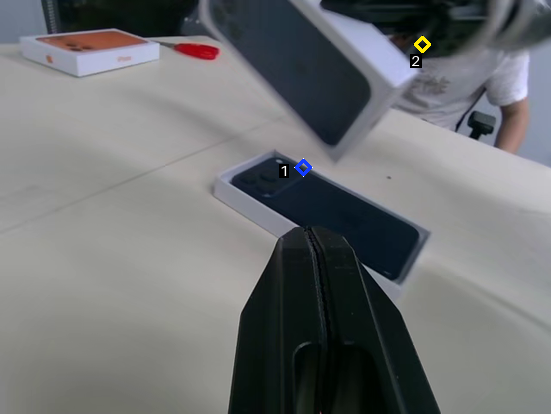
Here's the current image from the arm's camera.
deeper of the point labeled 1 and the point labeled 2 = the point labeled 1
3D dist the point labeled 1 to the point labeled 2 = 148 millimetres
